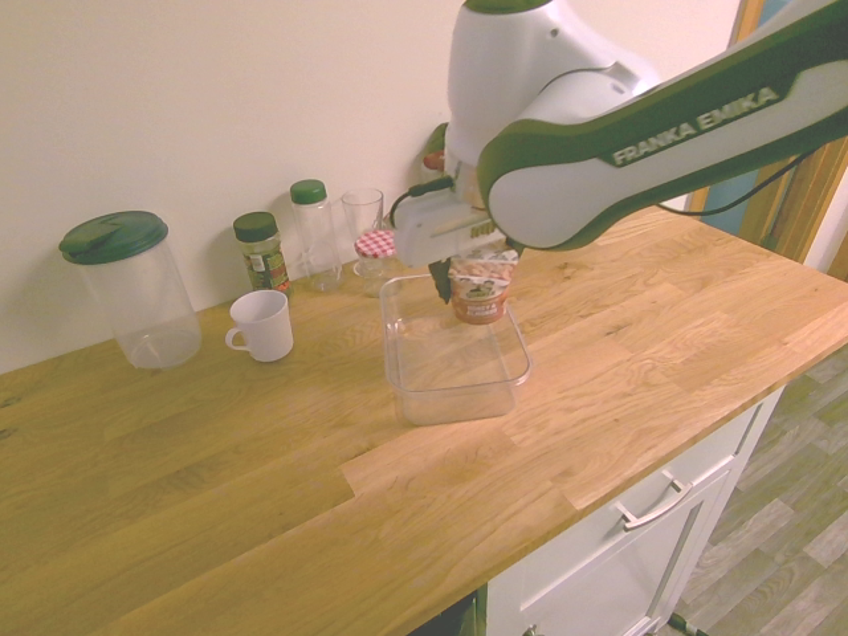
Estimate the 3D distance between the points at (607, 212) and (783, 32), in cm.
12.4
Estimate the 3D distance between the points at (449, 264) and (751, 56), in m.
0.373
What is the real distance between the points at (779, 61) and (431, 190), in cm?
30.8
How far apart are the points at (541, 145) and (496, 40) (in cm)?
10.7
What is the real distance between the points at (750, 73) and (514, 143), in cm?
13.6
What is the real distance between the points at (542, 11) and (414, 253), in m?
0.248
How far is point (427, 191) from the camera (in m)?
0.510
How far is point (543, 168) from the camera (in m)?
0.338
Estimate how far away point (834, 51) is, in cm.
23.8
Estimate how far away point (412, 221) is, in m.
0.515
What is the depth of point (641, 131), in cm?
29.6
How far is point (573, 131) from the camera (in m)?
0.331
